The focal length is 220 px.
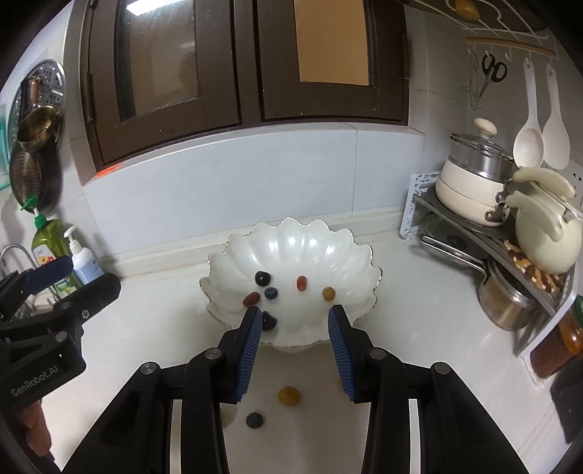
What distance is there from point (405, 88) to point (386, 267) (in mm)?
439

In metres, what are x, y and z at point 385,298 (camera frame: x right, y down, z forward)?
(0.161, 0.086, 0.370)

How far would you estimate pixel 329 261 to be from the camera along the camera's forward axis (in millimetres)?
424

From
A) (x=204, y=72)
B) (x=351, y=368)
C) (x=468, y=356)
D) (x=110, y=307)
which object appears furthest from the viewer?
(x=110, y=307)

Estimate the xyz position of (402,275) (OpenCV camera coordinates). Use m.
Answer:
(0.214, 0.051, 0.410)

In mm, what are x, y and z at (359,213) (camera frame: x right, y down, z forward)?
(151, -87, 505)

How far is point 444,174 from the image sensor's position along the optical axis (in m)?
0.351

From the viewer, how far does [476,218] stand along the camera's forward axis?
0.298 m

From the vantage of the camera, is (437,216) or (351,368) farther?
(437,216)

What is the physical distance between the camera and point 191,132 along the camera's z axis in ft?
1.237

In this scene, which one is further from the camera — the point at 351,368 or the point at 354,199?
the point at 354,199

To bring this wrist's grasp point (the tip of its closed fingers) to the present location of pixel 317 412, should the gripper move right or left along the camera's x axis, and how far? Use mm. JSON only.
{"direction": "right", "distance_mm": 27}

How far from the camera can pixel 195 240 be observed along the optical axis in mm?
449

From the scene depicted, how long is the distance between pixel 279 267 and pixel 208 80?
1.333ft

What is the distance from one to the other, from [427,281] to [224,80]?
56.7cm

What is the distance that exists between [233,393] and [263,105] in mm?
464

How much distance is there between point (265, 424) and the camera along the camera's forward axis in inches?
8.52

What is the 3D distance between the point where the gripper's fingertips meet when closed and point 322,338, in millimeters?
154

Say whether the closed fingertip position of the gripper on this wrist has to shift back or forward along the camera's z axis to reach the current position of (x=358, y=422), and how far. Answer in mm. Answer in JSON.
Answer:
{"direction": "forward", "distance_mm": 82}

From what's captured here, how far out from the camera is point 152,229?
412 millimetres

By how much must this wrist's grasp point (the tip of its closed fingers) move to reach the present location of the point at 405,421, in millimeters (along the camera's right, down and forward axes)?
(30, 11, -86)

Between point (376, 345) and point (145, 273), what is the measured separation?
509 millimetres

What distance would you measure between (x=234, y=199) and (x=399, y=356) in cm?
39.9

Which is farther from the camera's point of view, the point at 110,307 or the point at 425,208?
the point at 425,208

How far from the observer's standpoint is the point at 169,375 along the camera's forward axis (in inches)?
2.52

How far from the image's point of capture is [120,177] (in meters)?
0.327

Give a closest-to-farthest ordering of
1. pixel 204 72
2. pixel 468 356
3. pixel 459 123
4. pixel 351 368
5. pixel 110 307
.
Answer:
pixel 351 368 → pixel 468 356 → pixel 204 72 → pixel 110 307 → pixel 459 123
